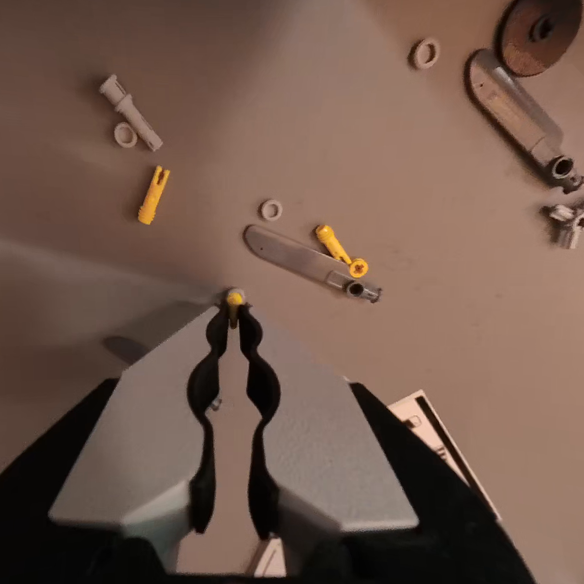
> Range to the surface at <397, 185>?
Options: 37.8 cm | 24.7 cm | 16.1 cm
16.1 cm
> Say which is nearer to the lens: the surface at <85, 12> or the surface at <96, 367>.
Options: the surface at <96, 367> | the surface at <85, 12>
the surface at <85, 12>
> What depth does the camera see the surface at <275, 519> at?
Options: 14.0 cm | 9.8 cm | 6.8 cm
6.8 cm
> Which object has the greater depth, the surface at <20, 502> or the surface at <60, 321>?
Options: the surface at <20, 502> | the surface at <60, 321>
the surface at <60, 321>
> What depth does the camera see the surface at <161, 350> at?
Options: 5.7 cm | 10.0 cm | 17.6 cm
10.0 cm
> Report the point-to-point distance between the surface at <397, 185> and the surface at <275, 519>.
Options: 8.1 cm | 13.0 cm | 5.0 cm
13.0 cm
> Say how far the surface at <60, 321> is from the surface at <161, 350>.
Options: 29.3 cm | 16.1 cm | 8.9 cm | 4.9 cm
8.9 cm
